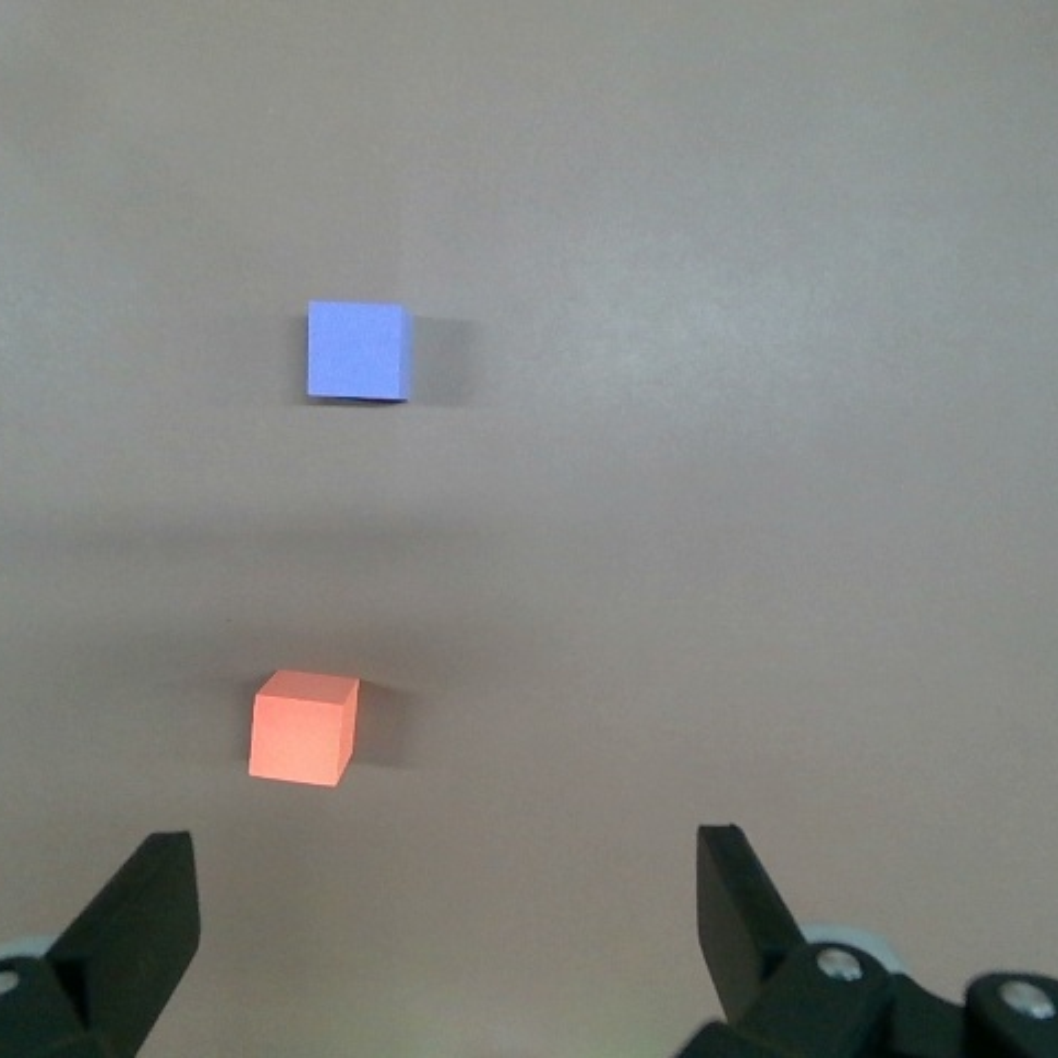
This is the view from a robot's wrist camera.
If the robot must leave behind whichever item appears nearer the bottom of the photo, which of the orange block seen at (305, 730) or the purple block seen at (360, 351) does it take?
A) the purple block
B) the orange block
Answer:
A
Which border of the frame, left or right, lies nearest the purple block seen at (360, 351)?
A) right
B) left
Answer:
B
